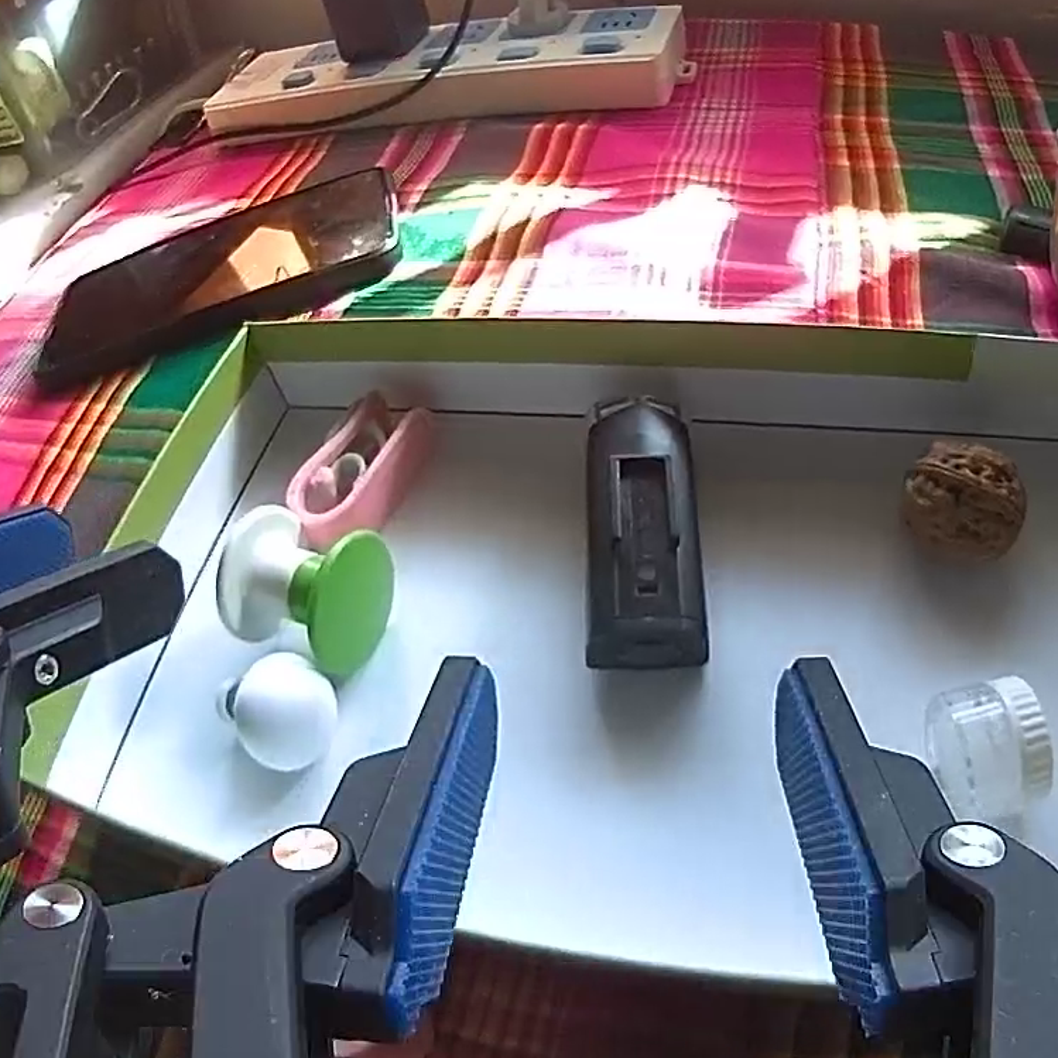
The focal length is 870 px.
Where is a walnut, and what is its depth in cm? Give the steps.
Location: (959, 493)
Edges: (955, 557), (974, 444)
Size in the image = sqrt((974 - 955)^2 + (557 - 444)^2) = 115 px
Actual size: about 2.6 cm
Depth = focal length * actual size / size in the image = 870 * 2.6 / 115 = 19.7 cm
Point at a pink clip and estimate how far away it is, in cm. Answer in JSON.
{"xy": [363, 468], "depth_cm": 22.1}
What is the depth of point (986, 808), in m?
0.14
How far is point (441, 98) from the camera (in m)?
0.38
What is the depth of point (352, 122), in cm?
40.0
